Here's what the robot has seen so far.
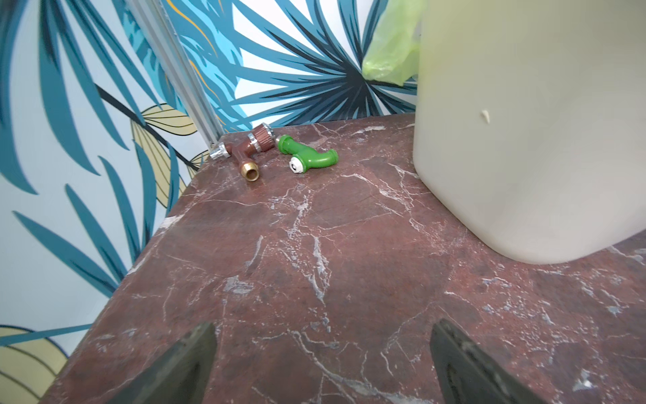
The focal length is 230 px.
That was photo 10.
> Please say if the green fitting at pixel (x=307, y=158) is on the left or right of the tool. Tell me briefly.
The green fitting at pixel (x=307, y=158)? left.
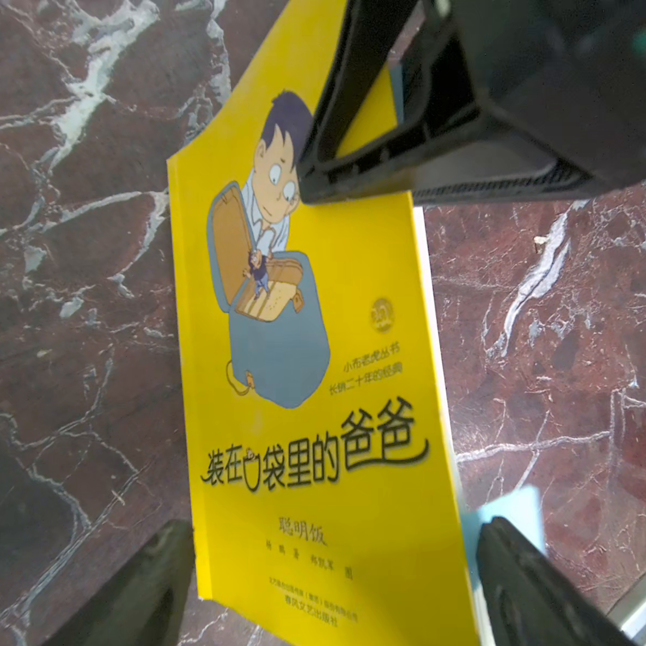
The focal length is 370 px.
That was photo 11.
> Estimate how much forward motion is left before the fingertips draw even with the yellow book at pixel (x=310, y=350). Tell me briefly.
Roughly 0.045 m.
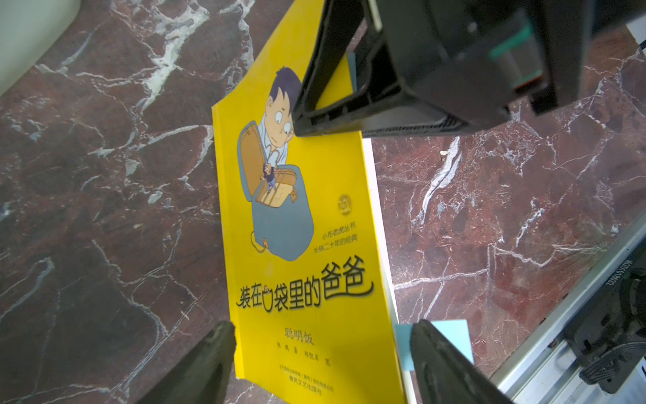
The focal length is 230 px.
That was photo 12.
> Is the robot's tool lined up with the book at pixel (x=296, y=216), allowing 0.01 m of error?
No.
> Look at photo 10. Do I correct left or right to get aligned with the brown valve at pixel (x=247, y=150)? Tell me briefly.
Left, as far as I can tell.
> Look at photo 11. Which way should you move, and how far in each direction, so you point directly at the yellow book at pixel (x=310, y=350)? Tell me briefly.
0.008 m left and 0.025 m up, then it's aligned.
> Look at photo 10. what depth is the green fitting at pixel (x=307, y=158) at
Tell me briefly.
Approximately 0.318 m.
